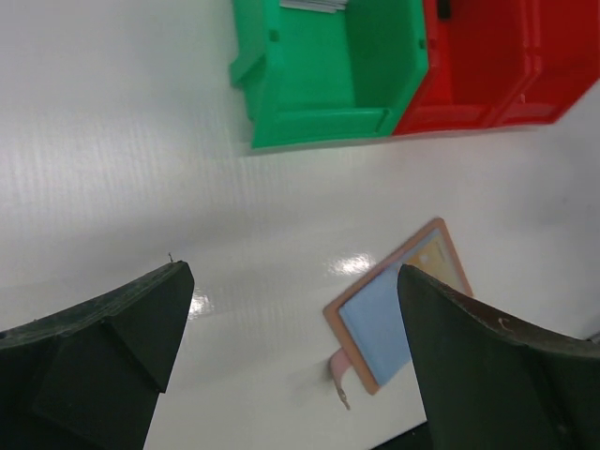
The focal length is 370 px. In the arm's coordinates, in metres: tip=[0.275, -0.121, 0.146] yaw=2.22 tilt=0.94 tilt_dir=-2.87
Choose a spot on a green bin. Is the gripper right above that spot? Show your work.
Green bin: at (322, 75)
Spot straight below the gripper: (216, 243)
Offset right in the picture ~ 0.086 m
Offset up in the picture ~ 0.137 m
Picture right, in the arm's axes = (cos(yaw), sin(yaw)) = (cos(2.22), sin(2.22)) = (-0.605, 0.797)
Picture up, in the arm's axes = (-sin(yaw), cos(yaw)) = (-0.797, -0.605)
Move = offset right * picture right + offset up * picture up = 0.086 * (-0.605, 0.797) + 0.137 * (-0.797, -0.605) = (-0.161, -0.014) m
Goal = tip + move = (0.275, -0.121) + (-0.161, -0.014) = (0.114, -0.135) m
Length of the move = sqrt((-0.161)**2 + (-0.014)**2) = 0.162 m
Lined up (within 0.02 m)? 0.162 >= 0.02, so no
